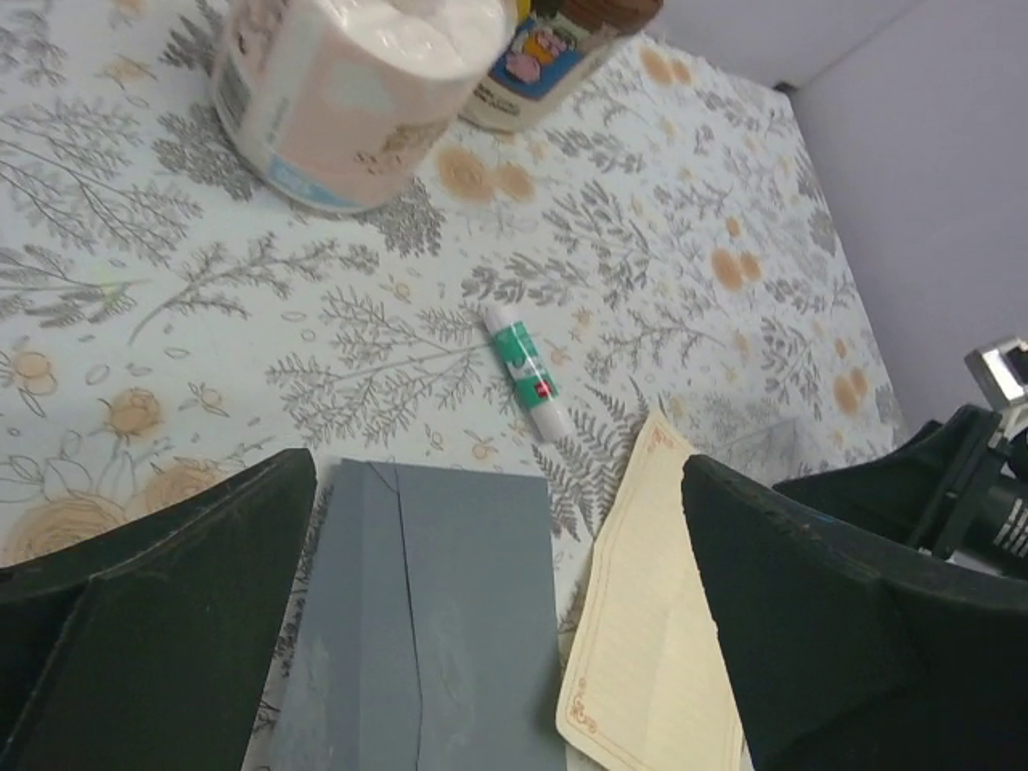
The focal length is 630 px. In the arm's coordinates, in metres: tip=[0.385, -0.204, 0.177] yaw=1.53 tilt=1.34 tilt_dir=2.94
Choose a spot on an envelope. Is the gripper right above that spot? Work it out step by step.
Envelope: at (426, 670)
Going straight down, the gripper lands at: (284, 553)
Gap right in the image ≈ 0.072 m
Gap up in the image ≈ -0.045 m
Image right, in the arm's axes = (cos(yaw), sin(yaw)) = (cos(1.53), sin(1.53)) = (0.041, 0.999)
Image up, in the arm's axes = (-sin(yaw), cos(yaw)) = (-0.999, 0.041)
Move = gap right × image right + gap up × image up = 0.072 × (0.041, 0.999) + (-0.045) × (-0.999, 0.041) = (0.048, 0.070) m
Target = tip + move = (0.385, -0.204) + (0.048, 0.070) = (0.433, -0.134) m
Length of the move = √(0.048² + 0.070²) = 0.085 m
Lined up (within 0.02 m)? 0.085 ≥ 0.02, so no
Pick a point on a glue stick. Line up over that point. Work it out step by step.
Glue stick: at (534, 384)
Going straight down, the gripper lands at: (284, 553)
Gap right in the image ≈ 0.119 m
Gap up in the image ≈ 0.103 m
Image right, in the arm's axes = (cos(yaw), sin(yaw)) = (cos(1.53), sin(1.53)) = (0.041, 0.999)
Image up, in the arm's axes = (-sin(yaw), cos(yaw)) = (-0.999, 0.041)
Move = gap right × image right + gap up × image up = 0.119 × (0.041, 0.999) + 0.103 × (-0.999, 0.041) = (-0.098, 0.123) m
Target = tip + move = (0.385, -0.204) + (-0.098, 0.123) = (0.287, -0.081) m
Length of the move = √((-0.098)² + 0.123²) = 0.157 m
Lined up to begin with (within 0.02 m)? 0.157 ≥ 0.02, so no
